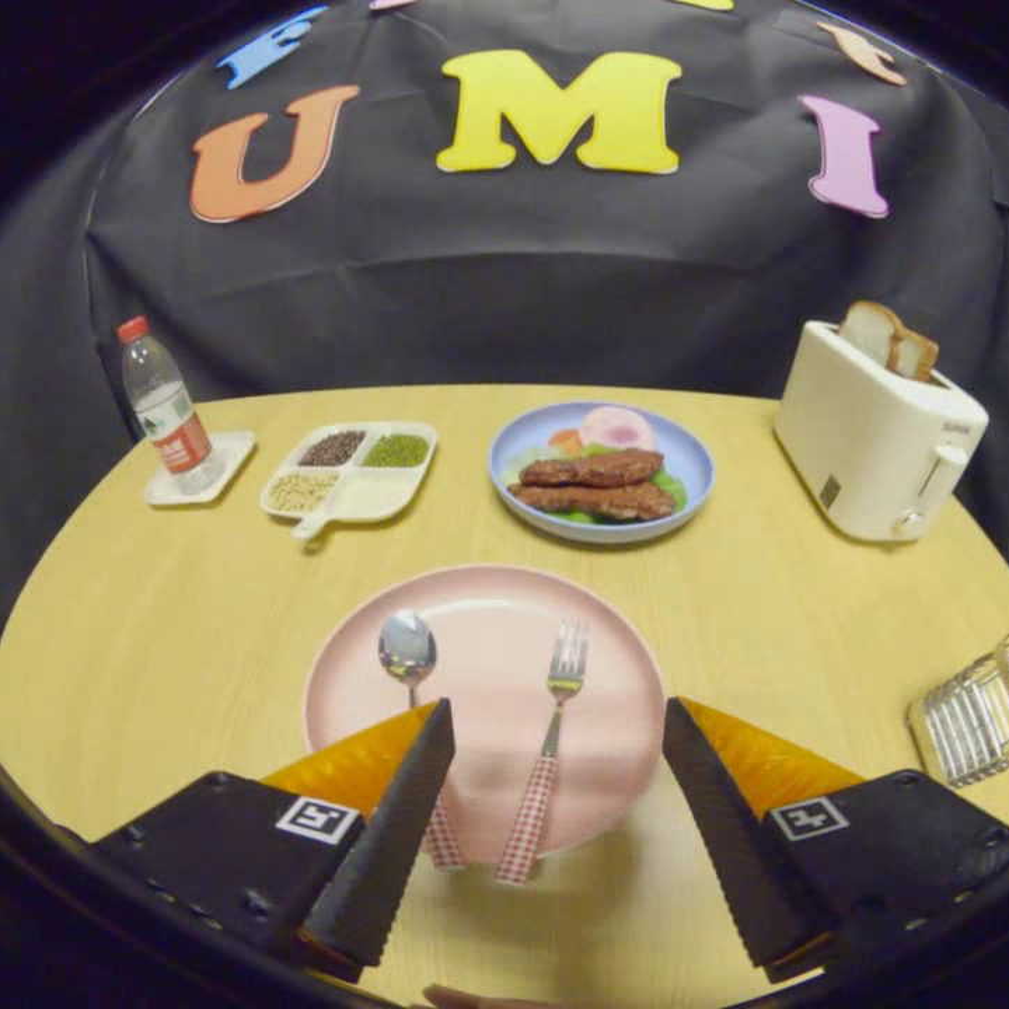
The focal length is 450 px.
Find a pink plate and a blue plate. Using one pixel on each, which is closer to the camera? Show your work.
Pink plate: pixel (493, 607), depth ≈ 29.3 cm
Blue plate: pixel (531, 429), depth ≈ 46.1 cm
Compare the depths: 29.3 < 46.1
Closer to the camera: pink plate
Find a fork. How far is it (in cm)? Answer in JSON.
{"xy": [575, 632], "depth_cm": 27.8}
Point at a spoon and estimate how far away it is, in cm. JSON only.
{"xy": [407, 639], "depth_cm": 26.1}
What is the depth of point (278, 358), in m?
0.619
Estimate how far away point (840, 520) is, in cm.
37.0
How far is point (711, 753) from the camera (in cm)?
10.4
